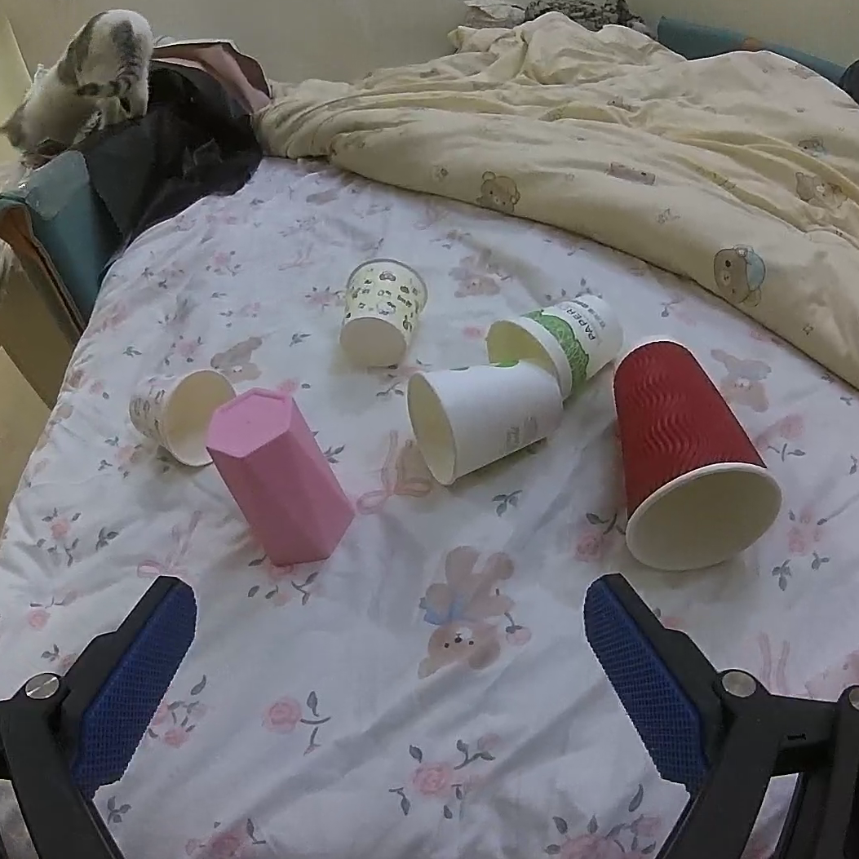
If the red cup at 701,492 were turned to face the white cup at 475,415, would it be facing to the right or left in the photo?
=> Left
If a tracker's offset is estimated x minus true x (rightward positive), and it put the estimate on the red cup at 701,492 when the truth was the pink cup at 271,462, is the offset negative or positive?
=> Positive
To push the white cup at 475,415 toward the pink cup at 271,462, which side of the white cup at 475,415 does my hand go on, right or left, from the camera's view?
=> Right
